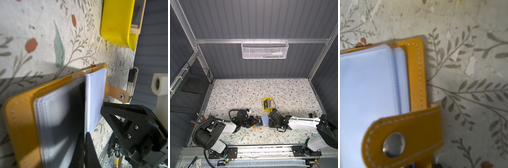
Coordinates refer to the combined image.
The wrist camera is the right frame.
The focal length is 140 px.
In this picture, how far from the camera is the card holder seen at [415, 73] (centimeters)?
9 cm
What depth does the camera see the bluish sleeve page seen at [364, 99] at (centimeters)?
9 cm
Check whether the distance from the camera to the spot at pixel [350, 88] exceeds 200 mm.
Nope
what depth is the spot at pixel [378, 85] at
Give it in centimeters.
9 cm
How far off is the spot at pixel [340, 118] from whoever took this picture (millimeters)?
101 mm
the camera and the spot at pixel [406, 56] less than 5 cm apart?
Nope
